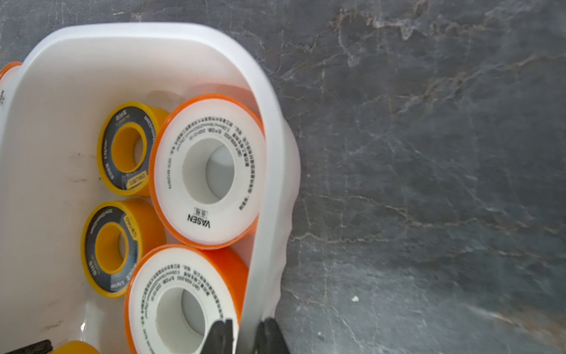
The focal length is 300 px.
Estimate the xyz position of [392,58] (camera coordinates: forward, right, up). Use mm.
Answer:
(146, 50, 52)

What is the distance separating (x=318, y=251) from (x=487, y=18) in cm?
11.9

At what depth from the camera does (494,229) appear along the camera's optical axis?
132 mm

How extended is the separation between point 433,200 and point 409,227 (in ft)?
0.048

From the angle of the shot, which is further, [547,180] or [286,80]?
[286,80]

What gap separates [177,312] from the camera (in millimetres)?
157

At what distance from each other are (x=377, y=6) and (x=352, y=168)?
74 mm

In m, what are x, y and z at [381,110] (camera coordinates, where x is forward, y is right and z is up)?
(0.146, 0.045, 0.029)

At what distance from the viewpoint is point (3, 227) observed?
0.149 metres

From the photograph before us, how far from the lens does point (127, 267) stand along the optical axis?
16.6 cm

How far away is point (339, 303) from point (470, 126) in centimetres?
9.3

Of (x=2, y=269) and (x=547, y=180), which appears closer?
(x=547, y=180)

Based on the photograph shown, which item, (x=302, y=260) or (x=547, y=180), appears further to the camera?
(x=302, y=260)

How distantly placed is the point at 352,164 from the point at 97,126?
0.515 ft

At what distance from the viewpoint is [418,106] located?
0.142 metres

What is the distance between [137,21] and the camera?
199mm

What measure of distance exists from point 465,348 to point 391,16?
0.137 m

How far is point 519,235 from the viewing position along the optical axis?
13.0cm

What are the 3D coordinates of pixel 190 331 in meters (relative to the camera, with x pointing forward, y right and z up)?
(0.155, -0.049, -0.075)

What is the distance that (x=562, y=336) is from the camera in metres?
0.125

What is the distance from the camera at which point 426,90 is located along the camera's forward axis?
14.1 cm
